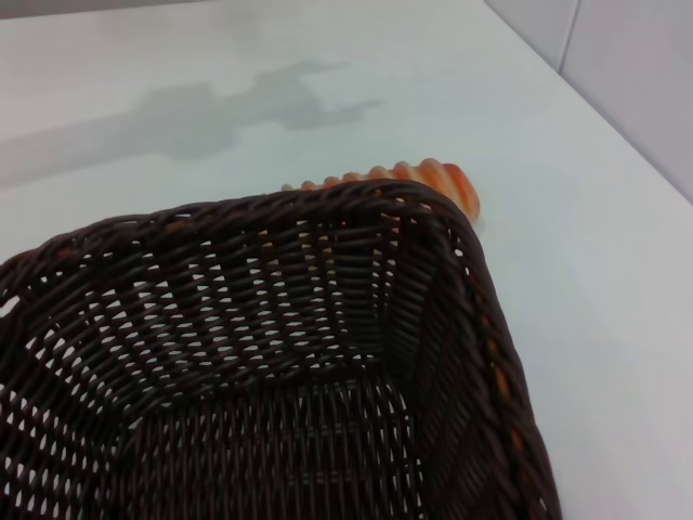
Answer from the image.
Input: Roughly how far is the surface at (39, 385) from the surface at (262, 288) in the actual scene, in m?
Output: 0.104 m.
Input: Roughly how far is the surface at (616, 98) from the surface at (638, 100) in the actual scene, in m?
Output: 0.027 m.
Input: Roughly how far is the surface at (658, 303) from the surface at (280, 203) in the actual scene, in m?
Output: 0.264 m.
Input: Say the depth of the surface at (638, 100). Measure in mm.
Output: 525 mm.
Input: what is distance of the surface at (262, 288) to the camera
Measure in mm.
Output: 309 mm.
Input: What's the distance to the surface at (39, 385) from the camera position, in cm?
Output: 28.8 cm.
